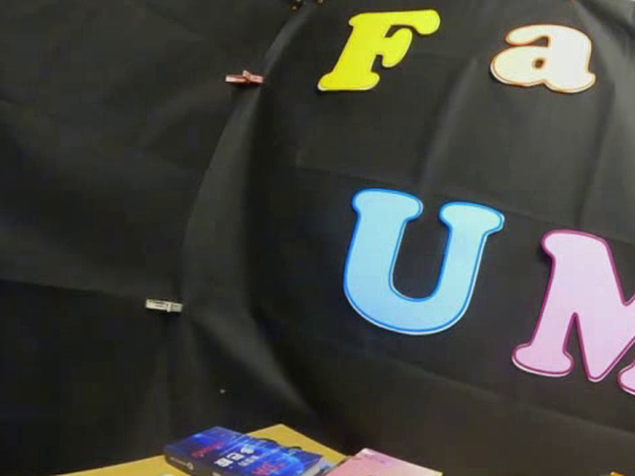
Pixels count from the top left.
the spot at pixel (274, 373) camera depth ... 44.3 inches
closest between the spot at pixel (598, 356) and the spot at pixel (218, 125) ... the spot at pixel (598, 356)
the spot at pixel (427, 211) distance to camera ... 36.9 inches
